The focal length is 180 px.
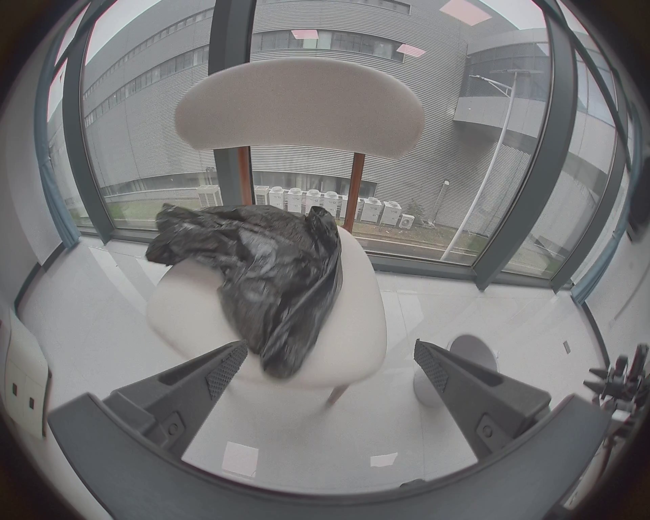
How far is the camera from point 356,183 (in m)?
0.425

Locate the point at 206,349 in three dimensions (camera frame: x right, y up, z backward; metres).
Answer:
(-0.152, -0.114, -0.185)

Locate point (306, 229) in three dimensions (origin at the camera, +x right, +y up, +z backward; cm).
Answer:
(-3.7, 6.1, -34.8)

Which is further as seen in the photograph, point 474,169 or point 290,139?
point 474,169

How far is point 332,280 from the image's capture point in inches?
10.28

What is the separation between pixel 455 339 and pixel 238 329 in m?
0.580

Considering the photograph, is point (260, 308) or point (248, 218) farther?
point (248, 218)

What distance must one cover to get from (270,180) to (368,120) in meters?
0.612

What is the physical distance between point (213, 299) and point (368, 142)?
0.373 metres

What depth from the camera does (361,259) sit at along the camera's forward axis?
1.165 ft

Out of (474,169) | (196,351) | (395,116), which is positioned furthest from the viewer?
(474,169)

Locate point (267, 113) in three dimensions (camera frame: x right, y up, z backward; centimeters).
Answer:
(-9.6, 24.7, -23.6)

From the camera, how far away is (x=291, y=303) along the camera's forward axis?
22.0 cm

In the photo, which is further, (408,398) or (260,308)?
(408,398)

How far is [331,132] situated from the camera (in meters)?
0.274

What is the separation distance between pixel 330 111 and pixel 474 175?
0.835 m

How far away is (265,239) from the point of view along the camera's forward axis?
26.9 centimetres

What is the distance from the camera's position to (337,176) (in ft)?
2.373

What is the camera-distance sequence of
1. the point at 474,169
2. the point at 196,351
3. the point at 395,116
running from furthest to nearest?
the point at 474,169, the point at 395,116, the point at 196,351

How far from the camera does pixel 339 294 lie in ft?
0.881

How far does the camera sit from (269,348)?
175 mm

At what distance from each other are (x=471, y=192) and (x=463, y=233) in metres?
0.252

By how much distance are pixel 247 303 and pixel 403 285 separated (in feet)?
2.875
